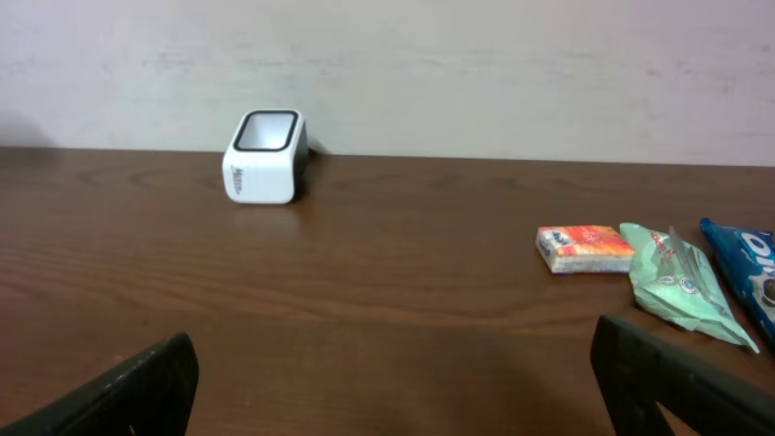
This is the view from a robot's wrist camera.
How far does the mint-green packet sit to either side of the jaws? Answer in cm. Positive means right.
+23.3

Estimate depth: the mint-green packet. Answer in cm.
30.2

